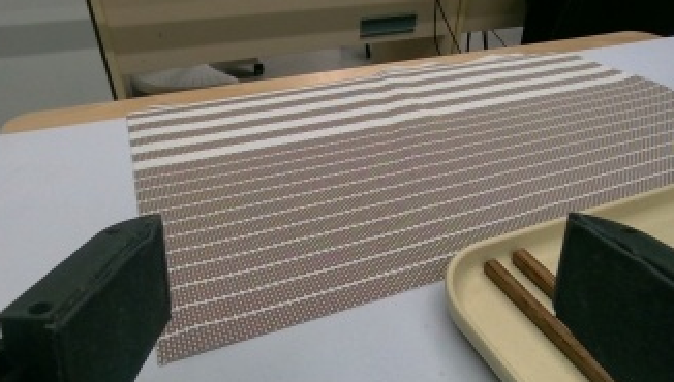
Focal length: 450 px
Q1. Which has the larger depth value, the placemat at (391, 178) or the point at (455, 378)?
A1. the placemat at (391, 178)

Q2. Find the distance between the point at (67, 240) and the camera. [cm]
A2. 22 cm

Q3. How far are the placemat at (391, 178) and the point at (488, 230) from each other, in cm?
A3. 7 cm

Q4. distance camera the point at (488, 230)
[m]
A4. 0.24 m

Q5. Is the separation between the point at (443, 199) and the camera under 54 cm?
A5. yes

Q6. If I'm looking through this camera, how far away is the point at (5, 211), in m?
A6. 0.24 m

